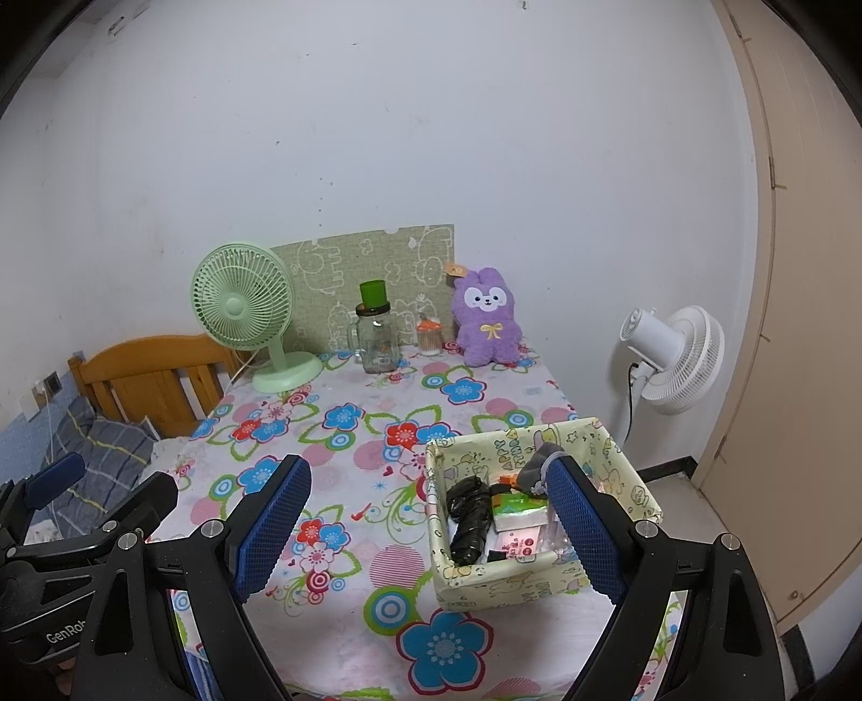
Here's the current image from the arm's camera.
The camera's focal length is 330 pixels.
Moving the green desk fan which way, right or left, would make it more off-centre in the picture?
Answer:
left
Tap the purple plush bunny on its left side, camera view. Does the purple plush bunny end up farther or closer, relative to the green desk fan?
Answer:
farther
